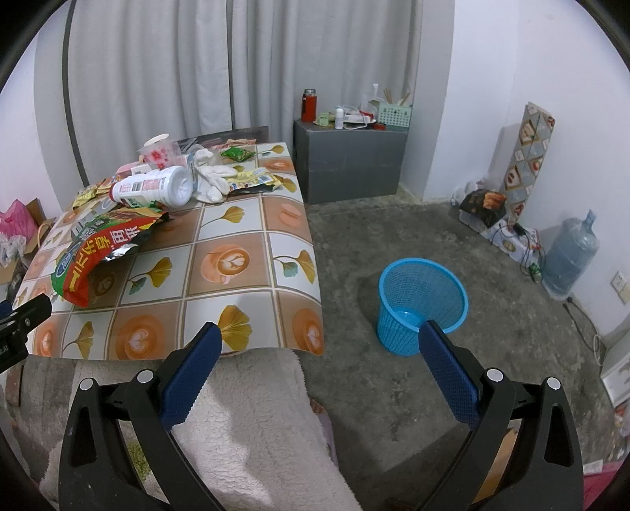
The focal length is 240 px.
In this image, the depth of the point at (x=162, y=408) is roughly 2 inches.
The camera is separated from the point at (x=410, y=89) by 44 inches.
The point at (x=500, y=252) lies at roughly 41 inches from the camera.
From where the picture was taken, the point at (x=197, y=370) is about 3 inches away.
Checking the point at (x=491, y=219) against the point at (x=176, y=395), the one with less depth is the point at (x=176, y=395).
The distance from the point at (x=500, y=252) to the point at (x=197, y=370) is 55 inches.
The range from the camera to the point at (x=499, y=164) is 47 inches.
